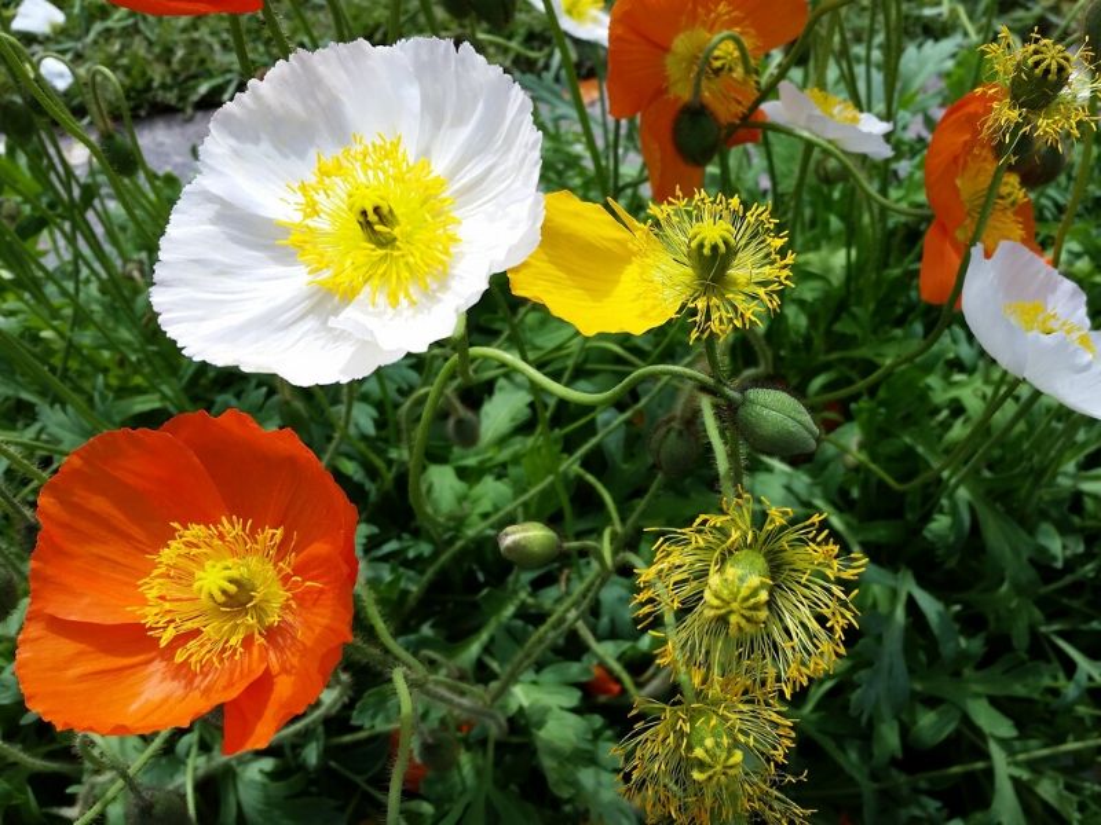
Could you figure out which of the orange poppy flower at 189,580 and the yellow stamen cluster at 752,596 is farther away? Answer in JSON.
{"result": "orange poppy flower"}
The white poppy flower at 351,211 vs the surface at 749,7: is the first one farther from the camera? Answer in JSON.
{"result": false}
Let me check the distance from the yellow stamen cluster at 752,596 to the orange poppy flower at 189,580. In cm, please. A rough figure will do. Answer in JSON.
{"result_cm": 13}
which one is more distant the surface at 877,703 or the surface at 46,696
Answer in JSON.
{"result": "surface at 877,703"}
